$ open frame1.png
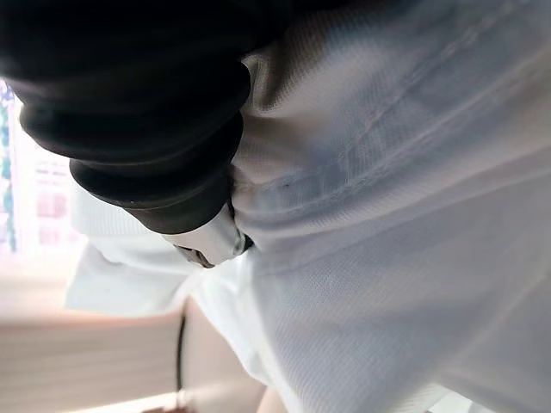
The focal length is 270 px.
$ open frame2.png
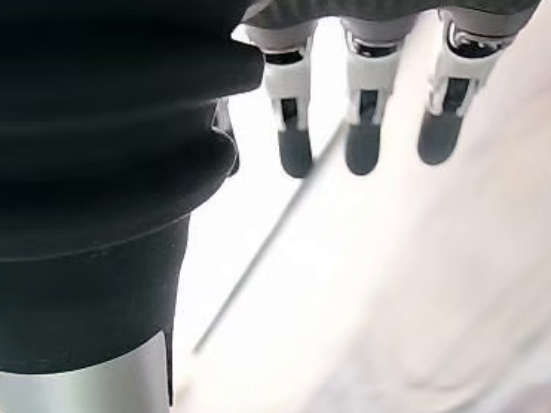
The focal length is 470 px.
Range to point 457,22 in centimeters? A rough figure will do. 13 cm.
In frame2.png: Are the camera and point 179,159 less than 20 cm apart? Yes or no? Yes.
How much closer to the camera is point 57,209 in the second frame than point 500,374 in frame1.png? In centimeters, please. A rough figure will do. 4 cm.
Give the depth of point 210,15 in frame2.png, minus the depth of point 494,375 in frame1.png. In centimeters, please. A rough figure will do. -3 cm.
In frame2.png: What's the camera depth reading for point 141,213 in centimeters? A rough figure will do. 7 cm.
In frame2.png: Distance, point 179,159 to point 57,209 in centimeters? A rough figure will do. 2 cm.
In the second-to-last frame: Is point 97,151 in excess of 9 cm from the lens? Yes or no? No.
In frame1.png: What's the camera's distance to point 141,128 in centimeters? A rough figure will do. 7 cm.
